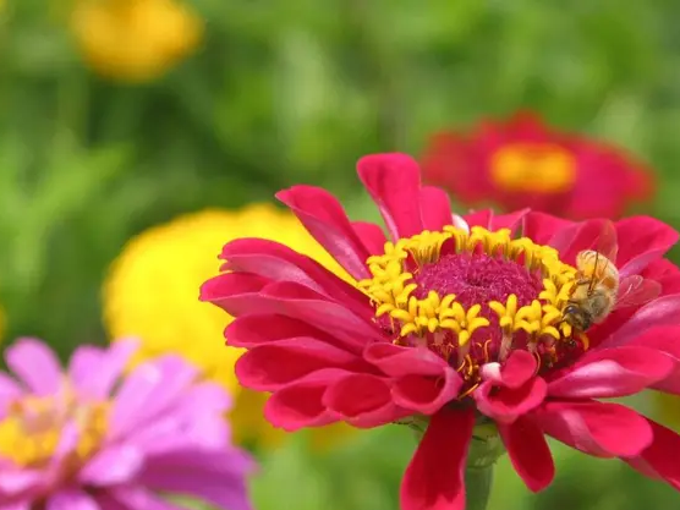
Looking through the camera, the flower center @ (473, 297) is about 8 inches away.
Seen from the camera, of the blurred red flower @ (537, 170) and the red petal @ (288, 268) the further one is the blurred red flower.
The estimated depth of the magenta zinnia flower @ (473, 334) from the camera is 8 inches.
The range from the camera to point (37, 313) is 19 inches.
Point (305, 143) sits 22 inches from the camera.
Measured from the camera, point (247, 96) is 24 inches away.
